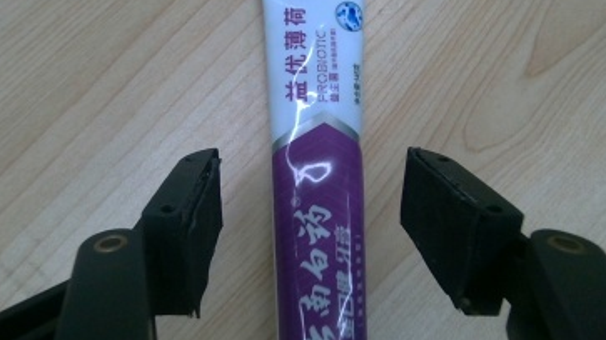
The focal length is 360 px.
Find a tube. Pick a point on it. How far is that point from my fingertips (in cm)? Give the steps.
Where the fingertips would meet: pixel (304, 179), depth ≈ 11.4 cm
Tube: pixel (314, 4), depth ≈ 14.3 cm
Ahead = object depth - fingertip depth = 14.3 - 11.4 = 2.9 cm
Right of the fingertips ≈ 0.6 cm
Down from the fingertips ≈ -6.7 cm
Total distance = √(ahead² + right² + down²) = √(2.9² + 0.6² + (-6.7)²) = 7.3 cm
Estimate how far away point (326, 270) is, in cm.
12.4
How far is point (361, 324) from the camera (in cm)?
12.4
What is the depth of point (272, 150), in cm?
13.5
